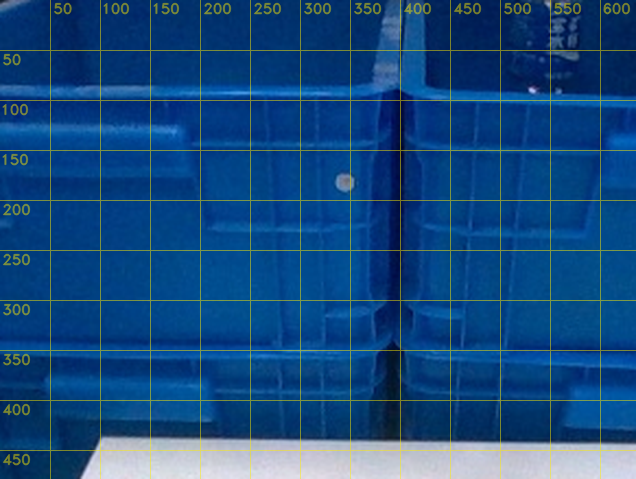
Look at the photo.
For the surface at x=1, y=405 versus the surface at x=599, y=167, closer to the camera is the surface at x=599, y=167.
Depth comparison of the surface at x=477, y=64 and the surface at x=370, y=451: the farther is the surface at x=477, y=64.
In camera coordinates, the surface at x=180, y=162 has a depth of 0.465 m.
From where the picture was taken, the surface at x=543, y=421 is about 0.532 m away.
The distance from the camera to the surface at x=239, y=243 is 0.497 m.
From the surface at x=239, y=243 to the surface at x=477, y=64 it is 0.428 m.
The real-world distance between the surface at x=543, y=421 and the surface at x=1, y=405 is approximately 0.338 m.
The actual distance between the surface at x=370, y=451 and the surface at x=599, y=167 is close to 0.209 m.
